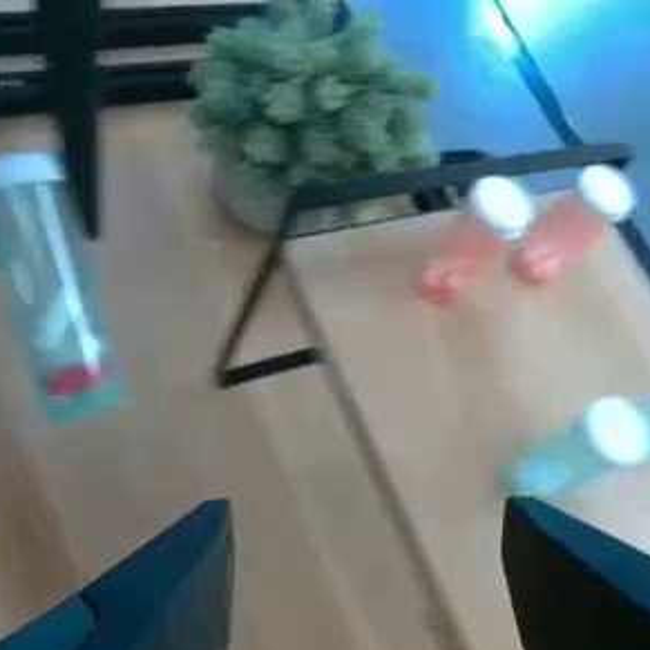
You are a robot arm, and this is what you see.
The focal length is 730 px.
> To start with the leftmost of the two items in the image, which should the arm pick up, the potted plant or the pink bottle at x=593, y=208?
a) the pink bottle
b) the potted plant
b
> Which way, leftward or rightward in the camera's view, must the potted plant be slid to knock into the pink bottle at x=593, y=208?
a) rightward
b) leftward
a
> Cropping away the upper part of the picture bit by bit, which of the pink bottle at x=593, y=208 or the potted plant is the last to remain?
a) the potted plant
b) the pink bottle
b
